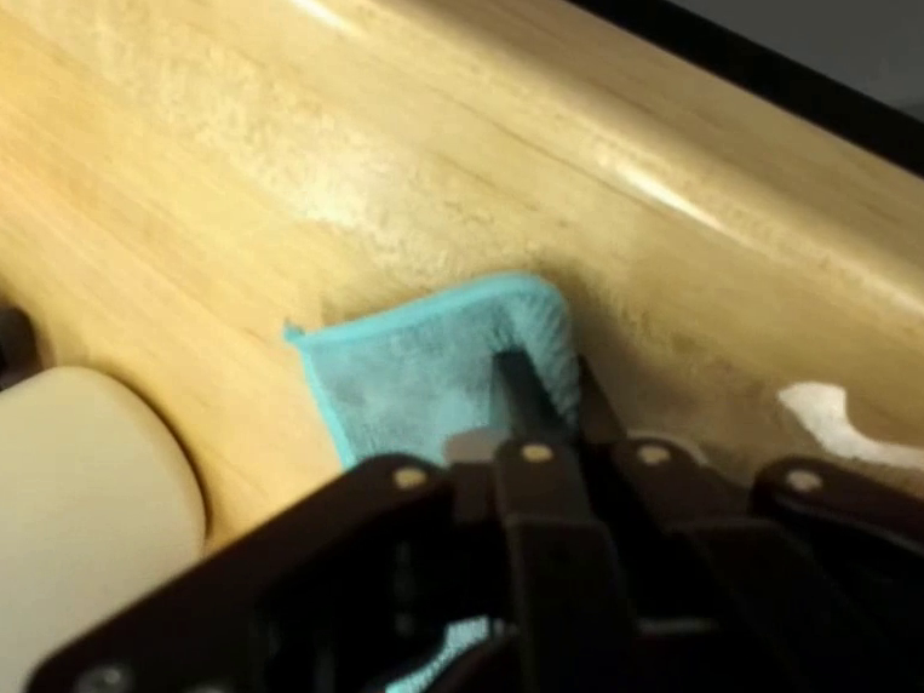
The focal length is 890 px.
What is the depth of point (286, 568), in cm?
9.9
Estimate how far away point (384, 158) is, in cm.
17.6
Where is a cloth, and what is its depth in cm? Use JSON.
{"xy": [399, 367], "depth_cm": 17.9}
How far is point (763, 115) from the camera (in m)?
0.150
